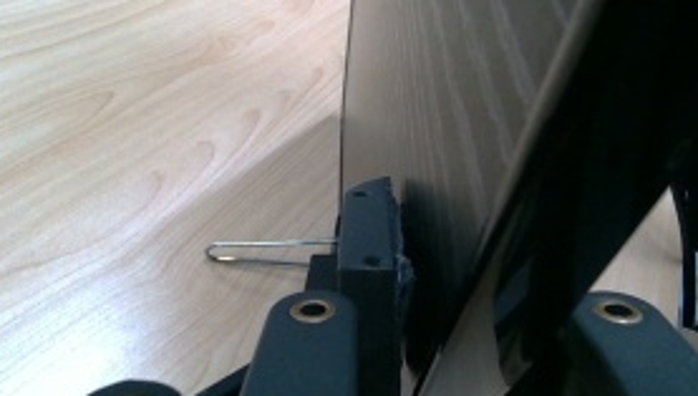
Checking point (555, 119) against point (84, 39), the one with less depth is point (555, 119).
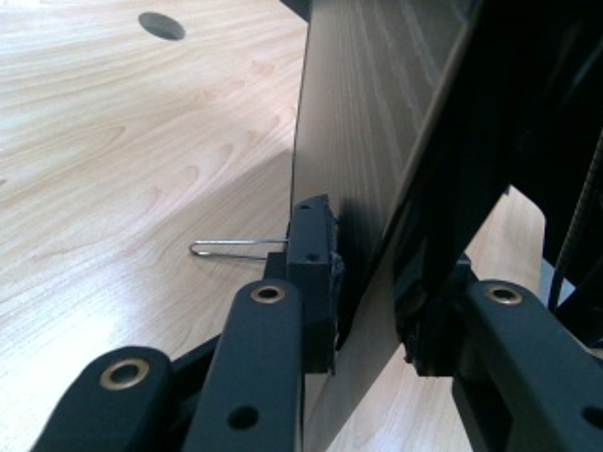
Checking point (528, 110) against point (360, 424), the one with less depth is point (528, 110).
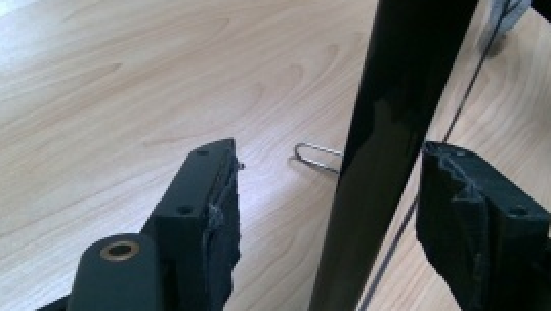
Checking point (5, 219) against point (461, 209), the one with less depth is point (461, 209).
